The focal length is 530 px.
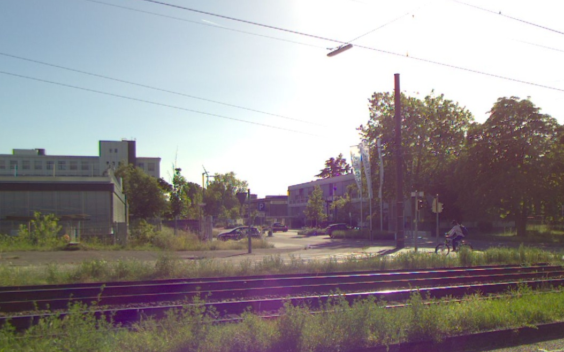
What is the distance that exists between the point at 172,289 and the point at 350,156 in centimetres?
4965

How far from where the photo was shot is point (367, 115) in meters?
66.1

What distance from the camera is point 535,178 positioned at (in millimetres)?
46232

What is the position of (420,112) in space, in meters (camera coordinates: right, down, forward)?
(16.59, -7.21, 62.34)

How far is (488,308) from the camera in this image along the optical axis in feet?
21.7

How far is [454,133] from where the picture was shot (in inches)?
2322

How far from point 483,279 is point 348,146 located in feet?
160

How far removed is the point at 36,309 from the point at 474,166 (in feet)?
146

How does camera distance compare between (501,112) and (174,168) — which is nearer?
(174,168)

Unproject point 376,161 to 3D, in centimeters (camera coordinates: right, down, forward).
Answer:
(1159, -176, 6357)

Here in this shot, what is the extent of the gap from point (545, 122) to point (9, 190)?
46.8 meters

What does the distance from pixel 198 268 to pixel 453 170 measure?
4107 centimetres

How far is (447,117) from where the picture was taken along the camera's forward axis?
2413 inches

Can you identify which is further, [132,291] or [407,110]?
[407,110]

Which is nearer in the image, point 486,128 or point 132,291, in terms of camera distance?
point 132,291

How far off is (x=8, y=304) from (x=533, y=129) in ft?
152

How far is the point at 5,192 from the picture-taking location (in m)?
43.4

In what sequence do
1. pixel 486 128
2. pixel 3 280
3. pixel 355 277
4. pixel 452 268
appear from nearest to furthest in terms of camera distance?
pixel 3 280 < pixel 355 277 < pixel 452 268 < pixel 486 128

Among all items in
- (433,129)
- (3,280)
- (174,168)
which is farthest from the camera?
(433,129)

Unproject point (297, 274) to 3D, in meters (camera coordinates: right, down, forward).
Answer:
(0.40, 2.33, 12.80)

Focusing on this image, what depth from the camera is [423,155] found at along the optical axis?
212 ft

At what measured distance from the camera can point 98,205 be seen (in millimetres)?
45127

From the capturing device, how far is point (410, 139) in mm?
68266
